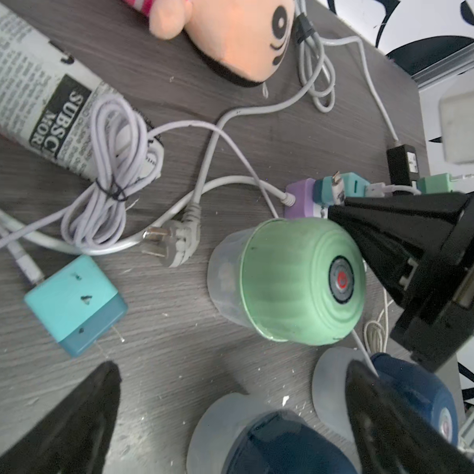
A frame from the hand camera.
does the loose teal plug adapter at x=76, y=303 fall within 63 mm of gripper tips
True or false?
False
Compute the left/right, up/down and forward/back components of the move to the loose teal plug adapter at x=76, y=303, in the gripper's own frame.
Left 89 mm; down 20 mm; forward 60 mm
